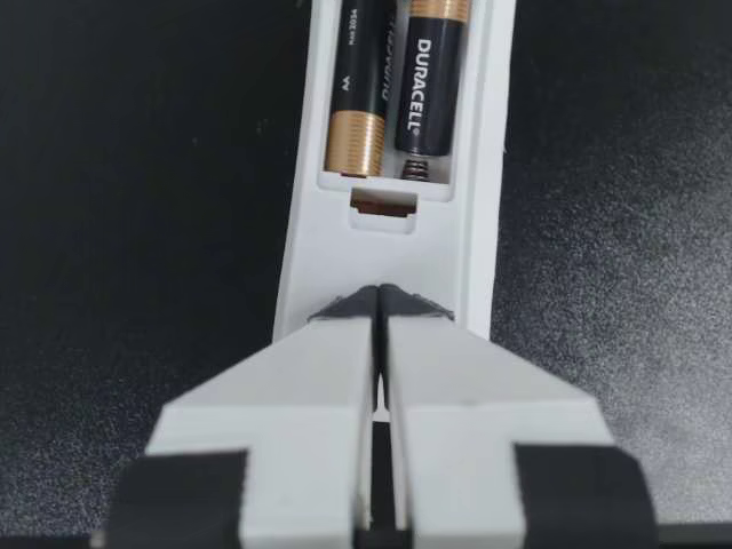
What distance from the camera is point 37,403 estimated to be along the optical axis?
7.54 inches

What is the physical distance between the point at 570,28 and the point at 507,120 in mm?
32

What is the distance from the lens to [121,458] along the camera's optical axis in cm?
19.1

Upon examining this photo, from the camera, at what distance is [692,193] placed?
20.0 centimetres

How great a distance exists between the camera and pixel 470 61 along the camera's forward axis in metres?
0.18

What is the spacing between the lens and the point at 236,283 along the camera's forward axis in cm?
19.5

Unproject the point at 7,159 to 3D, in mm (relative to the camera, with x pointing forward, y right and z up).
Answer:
(196, -103, 30)

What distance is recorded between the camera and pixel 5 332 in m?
0.19

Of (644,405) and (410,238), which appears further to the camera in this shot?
(644,405)

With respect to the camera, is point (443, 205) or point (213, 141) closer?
point (443, 205)

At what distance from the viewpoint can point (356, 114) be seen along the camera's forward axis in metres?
0.18

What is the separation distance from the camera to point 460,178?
0.17 m

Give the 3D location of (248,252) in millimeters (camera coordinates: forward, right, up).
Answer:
(195, -37, 5)

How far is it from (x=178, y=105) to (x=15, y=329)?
0.07m

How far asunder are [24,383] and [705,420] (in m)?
0.18

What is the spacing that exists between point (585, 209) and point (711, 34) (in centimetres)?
6.1

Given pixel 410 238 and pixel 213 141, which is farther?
pixel 213 141

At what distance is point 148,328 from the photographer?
7.62 inches

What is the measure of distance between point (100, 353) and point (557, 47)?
0.15 metres

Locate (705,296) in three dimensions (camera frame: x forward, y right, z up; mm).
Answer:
(198, 86, -7)

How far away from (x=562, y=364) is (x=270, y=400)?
0.14 m
